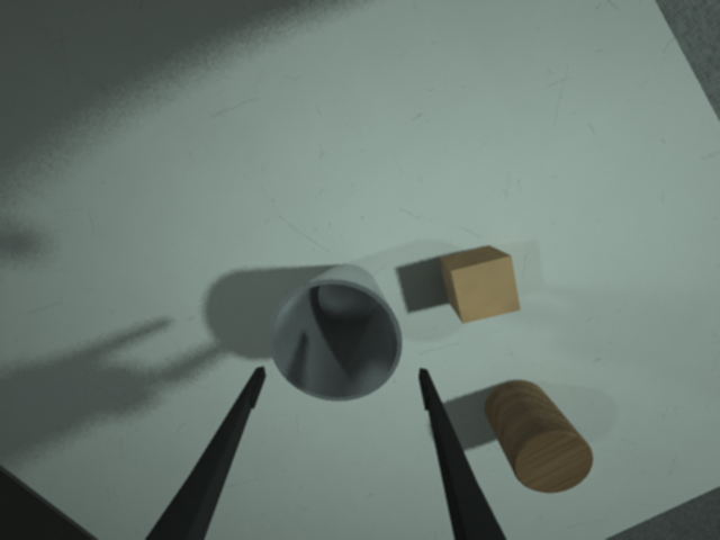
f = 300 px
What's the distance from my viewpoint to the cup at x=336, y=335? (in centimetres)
I'd say 25.9 centimetres.
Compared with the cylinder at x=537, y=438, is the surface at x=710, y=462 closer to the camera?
no
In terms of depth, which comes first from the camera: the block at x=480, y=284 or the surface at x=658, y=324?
That would be the block at x=480, y=284.
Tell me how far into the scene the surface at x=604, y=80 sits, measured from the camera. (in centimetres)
I'd estimate 22.2 centimetres.
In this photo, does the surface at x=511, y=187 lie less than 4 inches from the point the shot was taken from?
no
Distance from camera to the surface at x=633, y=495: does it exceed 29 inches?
no
